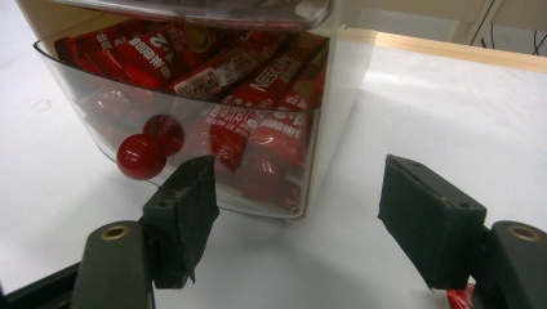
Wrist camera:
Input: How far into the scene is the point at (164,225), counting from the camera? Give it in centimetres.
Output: 6.5 centimetres
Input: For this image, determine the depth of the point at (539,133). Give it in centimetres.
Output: 19.8 centimetres
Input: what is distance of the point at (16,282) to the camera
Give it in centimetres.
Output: 12.7 centimetres
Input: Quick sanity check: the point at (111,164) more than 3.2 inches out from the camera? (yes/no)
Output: Yes
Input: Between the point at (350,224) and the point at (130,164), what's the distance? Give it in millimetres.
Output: 108 millimetres
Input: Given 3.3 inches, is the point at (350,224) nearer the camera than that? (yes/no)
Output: No
